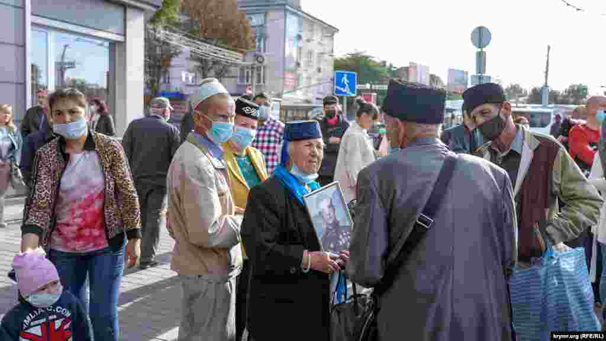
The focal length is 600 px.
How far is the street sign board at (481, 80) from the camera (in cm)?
1013.7
